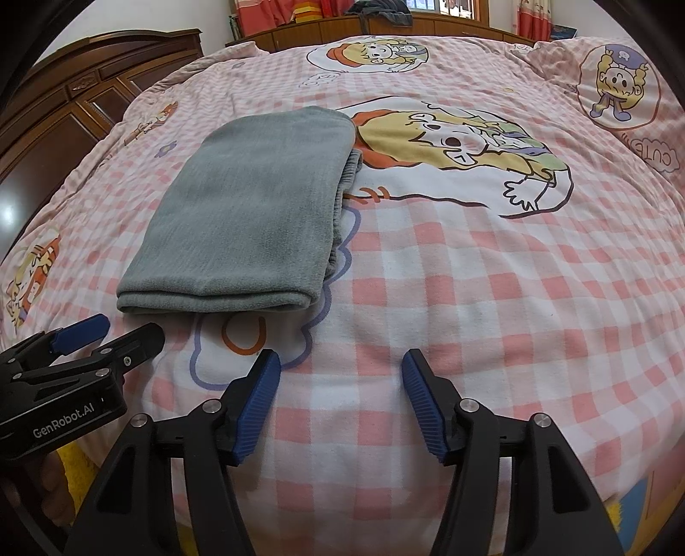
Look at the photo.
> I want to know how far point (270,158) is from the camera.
6.8 inches
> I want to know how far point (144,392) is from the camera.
4.3 inches
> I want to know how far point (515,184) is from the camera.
6.9 inches
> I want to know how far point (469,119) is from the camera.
10.5 inches
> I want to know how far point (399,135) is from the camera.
9.3 inches
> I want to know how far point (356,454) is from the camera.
3.4 inches
